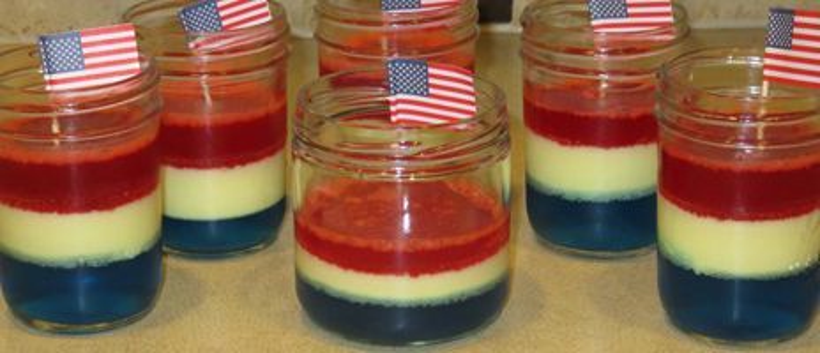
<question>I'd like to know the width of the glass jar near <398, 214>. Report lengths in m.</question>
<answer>It measures about 0.088 m.</answer>
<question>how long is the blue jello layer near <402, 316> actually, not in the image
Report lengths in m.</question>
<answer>That's around 0.075 m.</answer>
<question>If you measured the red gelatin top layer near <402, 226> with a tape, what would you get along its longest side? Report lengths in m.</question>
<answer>Looks like 0.084 m.</answer>
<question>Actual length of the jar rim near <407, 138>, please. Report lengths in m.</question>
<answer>Estimated 0.085 m.</answer>
